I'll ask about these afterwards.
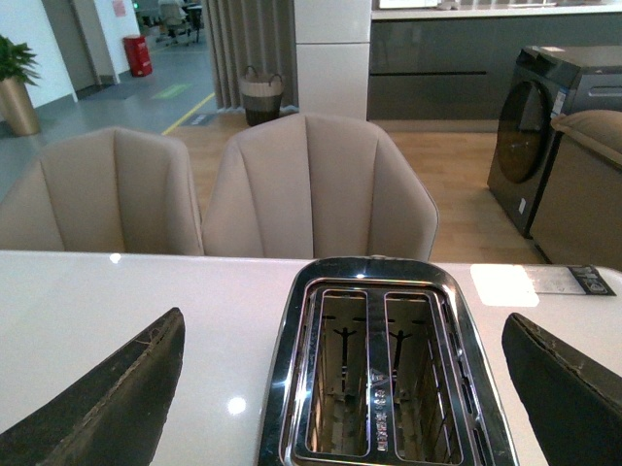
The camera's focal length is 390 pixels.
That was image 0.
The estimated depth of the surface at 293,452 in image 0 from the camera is 22 cm.
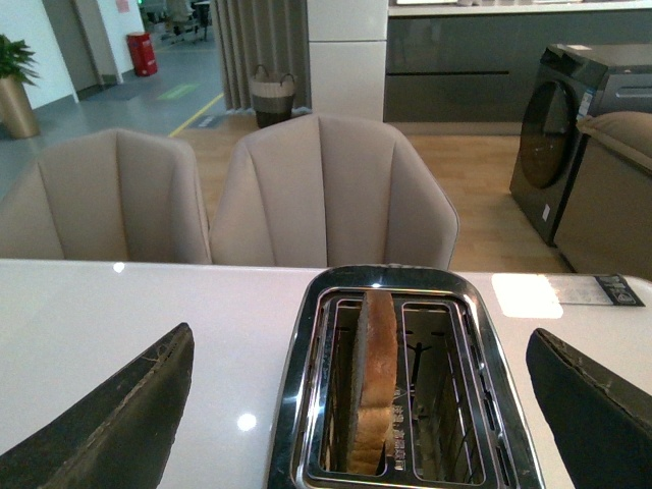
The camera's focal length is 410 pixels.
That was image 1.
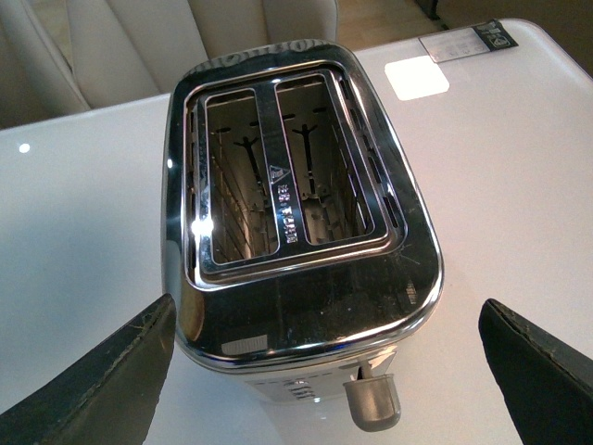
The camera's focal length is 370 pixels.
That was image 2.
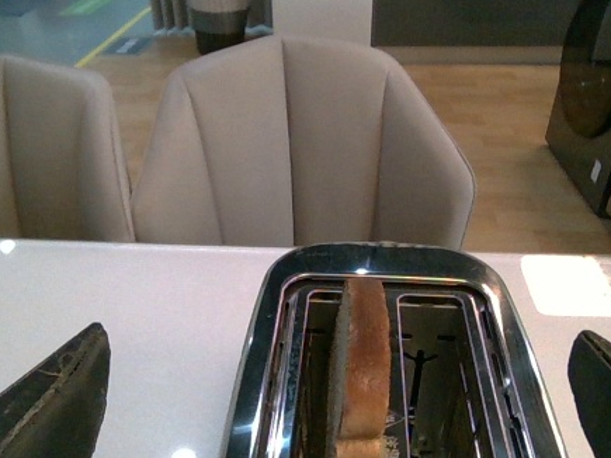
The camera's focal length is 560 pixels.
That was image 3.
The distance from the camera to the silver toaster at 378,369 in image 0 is 27 cm.
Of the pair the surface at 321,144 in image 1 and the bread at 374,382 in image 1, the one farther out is the surface at 321,144 in image 1.
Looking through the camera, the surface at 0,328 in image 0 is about 58 cm away.
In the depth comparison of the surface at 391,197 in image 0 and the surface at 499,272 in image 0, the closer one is the surface at 499,272 in image 0.
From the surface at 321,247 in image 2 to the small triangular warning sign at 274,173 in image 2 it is 6 cm.
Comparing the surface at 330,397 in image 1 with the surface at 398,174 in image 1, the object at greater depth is the surface at 398,174 in image 1.
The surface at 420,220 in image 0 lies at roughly 82 cm from the camera.
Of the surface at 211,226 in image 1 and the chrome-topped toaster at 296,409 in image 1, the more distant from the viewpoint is the surface at 211,226 in image 1.
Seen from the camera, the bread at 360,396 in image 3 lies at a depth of 23 cm.
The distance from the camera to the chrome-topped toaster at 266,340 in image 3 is 31 cm.
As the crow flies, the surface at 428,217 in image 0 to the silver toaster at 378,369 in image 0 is 59 cm.
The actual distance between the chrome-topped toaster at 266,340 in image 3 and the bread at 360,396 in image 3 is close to 9 cm.
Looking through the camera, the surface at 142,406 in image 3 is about 51 cm away.
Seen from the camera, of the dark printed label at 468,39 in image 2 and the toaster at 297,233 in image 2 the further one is the dark printed label.
